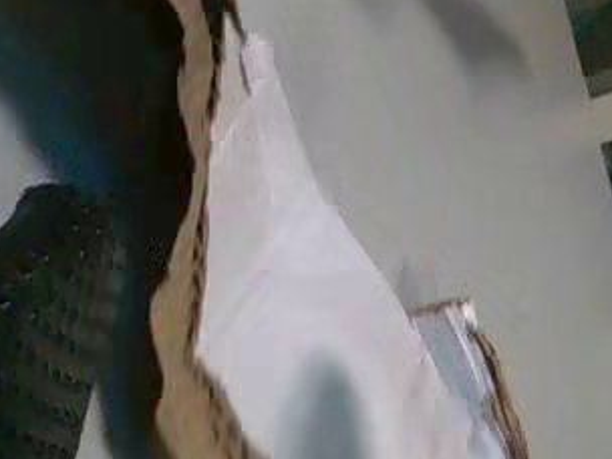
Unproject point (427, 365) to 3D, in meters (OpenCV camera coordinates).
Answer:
(0.036, 0.039, 0.241)

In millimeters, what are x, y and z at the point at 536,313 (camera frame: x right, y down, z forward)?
(104, 37, 365)

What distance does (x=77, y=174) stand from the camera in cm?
13.5

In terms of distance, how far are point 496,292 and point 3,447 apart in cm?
27.2

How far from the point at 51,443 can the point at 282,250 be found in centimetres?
10.3

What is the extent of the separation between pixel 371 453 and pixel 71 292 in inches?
4.93

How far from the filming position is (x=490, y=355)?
0.255 meters

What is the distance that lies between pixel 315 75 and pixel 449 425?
0.367ft

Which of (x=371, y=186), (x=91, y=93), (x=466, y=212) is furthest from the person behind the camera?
(x=466, y=212)

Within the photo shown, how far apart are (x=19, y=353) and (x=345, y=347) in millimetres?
128

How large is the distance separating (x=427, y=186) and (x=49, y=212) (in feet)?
0.694

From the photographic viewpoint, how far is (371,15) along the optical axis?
10.98 inches

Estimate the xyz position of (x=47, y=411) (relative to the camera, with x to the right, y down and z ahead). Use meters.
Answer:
(-0.024, 0.017, 0.080)

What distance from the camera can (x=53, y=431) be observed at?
8.2 centimetres

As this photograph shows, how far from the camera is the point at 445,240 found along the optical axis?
290 millimetres

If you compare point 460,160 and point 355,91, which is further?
point 460,160

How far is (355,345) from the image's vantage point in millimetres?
200

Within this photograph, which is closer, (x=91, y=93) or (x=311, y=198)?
(x=91, y=93)

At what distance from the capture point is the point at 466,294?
0.293 m

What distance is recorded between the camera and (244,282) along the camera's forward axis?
0.540 feet

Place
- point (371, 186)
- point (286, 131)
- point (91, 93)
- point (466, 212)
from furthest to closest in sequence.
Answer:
1. point (466, 212)
2. point (371, 186)
3. point (286, 131)
4. point (91, 93)

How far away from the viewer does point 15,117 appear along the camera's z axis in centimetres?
12.7

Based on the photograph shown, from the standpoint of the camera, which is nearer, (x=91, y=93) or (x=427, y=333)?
(x=91, y=93)
